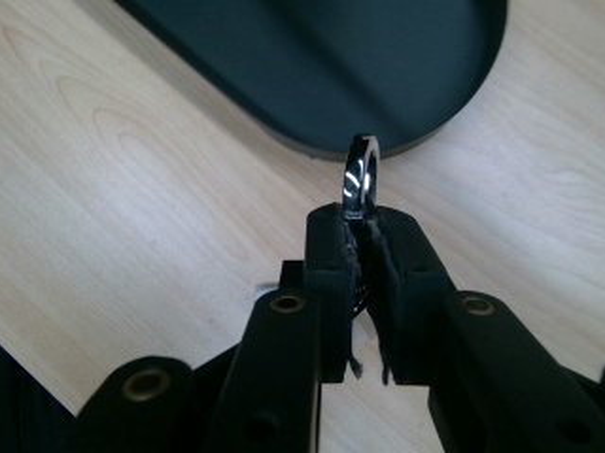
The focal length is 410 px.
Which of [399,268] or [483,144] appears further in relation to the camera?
[483,144]

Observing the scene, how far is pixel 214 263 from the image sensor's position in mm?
237

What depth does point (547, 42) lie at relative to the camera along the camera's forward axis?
22.3cm

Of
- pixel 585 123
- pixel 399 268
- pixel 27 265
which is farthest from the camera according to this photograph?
pixel 27 265

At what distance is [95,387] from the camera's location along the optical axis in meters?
0.241

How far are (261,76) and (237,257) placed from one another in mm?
104

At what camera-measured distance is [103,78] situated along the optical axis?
246 mm

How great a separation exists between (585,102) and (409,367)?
0.717 feet

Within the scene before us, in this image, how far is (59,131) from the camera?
0.812 feet

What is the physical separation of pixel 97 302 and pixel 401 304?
0.216 meters

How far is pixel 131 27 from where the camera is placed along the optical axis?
0.245 m

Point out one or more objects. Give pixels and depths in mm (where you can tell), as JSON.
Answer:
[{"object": "black oval tray", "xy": [303, 65], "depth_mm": 232}, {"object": "shiny metal ring", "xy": [360, 176]}]

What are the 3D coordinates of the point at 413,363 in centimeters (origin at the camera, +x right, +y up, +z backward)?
(2.2, -2.7, -8.0)

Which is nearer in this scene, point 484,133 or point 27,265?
point 484,133

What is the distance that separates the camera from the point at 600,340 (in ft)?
0.709

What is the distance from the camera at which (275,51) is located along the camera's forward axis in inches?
9.21

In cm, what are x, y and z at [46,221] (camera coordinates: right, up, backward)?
(-14.9, 0.3, -24.7)

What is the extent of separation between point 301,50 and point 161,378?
0.694 ft
